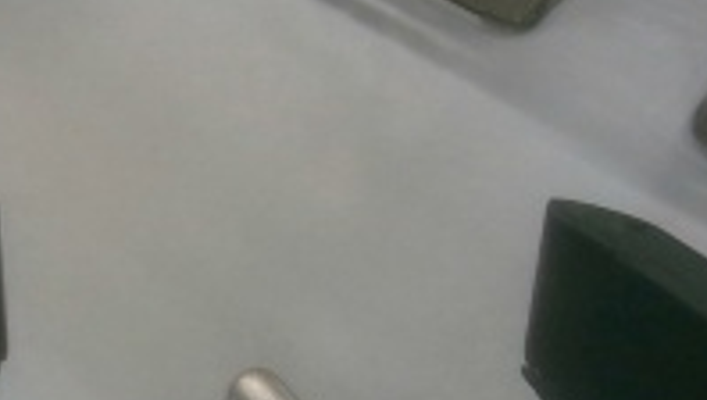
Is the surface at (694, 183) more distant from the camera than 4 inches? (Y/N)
Y.
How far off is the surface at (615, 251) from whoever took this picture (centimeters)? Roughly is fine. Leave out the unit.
9
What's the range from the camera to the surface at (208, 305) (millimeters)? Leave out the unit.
193
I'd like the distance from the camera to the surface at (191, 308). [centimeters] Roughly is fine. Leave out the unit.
19
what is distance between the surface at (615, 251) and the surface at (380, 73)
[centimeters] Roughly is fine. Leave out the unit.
16
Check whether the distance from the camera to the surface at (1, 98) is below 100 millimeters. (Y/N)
N.
